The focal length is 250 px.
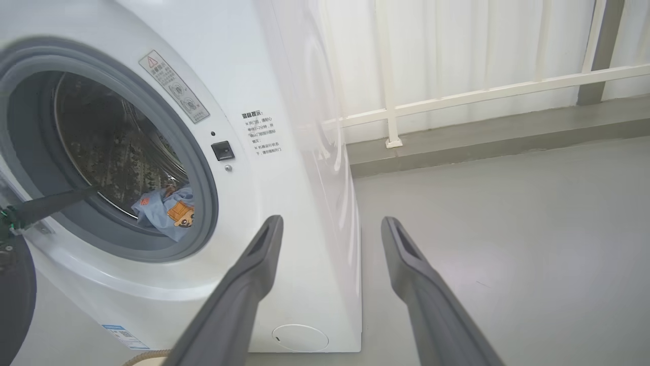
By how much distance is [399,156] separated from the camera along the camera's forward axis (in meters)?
0.999

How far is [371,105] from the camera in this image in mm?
999

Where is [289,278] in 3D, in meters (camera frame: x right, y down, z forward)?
(-0.053, 0.143, 0.372)

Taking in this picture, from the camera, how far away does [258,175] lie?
0.285 meters

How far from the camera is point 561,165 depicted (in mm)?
808

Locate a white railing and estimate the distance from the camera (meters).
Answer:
(457, 99), 0.945 meters

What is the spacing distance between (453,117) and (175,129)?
42.73 inches

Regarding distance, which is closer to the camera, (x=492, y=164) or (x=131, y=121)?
(x=131, y=121)

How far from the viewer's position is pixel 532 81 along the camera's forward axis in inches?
35.35

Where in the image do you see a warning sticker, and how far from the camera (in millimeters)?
[175,86], 260 millimeters

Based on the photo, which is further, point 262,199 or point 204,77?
point 262,199

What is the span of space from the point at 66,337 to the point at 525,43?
175.5 centimetres

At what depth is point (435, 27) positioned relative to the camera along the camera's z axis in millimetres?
844

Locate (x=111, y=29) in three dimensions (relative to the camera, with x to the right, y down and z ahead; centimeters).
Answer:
(-21.4, -15.5, 23.5)

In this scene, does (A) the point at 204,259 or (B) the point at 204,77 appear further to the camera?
(A) the point at 204,259

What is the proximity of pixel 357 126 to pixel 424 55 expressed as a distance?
14.23 inches

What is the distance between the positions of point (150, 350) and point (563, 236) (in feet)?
3.437

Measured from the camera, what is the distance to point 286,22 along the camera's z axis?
0.260 m

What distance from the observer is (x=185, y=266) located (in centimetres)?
41.9
